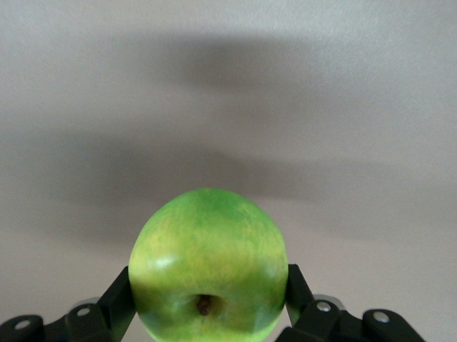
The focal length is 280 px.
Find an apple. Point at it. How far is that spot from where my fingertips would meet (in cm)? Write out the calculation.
Where the fingertips would meet: pixel (212, 272), depth ≈ 16.4 cm
Apple: pixel (208, 261), depth ≈ 11.4 cm
Forward = object depth − fingertip depth = 11.4 − 16.4 = -5.0 cm
Right of the fingertips ≈ 0.2 cm
Down from the fingertips ≈ -2.3 cm
Total distance = √(forward² + right² + down²) = √((-5.0)² + 0.2² + (-2.3)²) = 5.5 cm
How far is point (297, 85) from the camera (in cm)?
21.4
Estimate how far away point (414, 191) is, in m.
0.236
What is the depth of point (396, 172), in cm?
23.1
